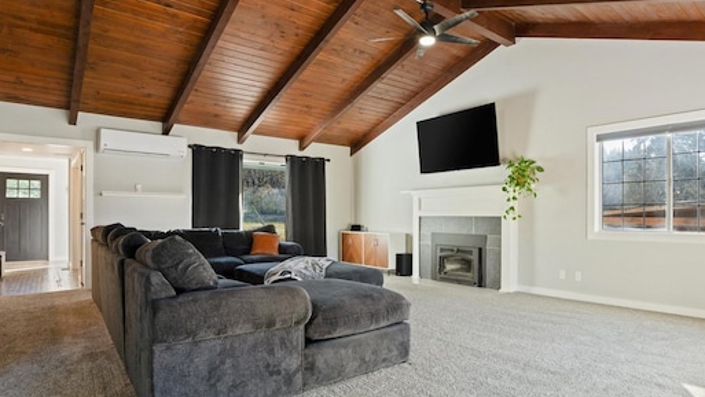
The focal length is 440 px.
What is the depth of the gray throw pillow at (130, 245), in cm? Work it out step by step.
Edge pixels: (141, 233), (120, 255)
True size ≈ 19.9 cm
Size in pixels = √((141 - 120)² + (255 - 233)²) = 30 px
Distance from the camera = focal length · true size / size in pixels = 440 · 19.9 / 30 = 291.9 cm
